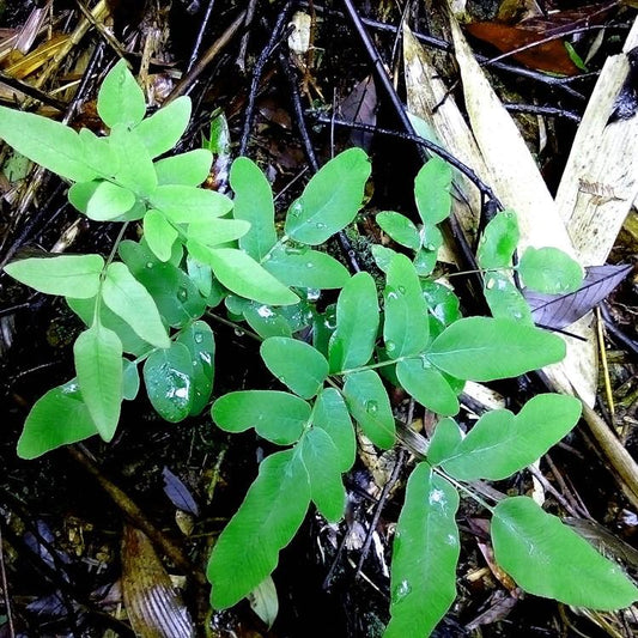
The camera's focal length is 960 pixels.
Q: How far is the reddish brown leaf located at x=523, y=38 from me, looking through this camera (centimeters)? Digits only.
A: 42.7
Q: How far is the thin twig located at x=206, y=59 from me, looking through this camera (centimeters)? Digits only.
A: 39.8
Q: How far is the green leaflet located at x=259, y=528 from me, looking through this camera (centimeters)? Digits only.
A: 30.4
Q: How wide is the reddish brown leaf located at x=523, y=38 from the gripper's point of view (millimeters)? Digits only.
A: 15
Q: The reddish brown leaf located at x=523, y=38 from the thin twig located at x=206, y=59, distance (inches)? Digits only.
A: 5.6
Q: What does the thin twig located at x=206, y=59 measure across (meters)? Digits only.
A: 0.004
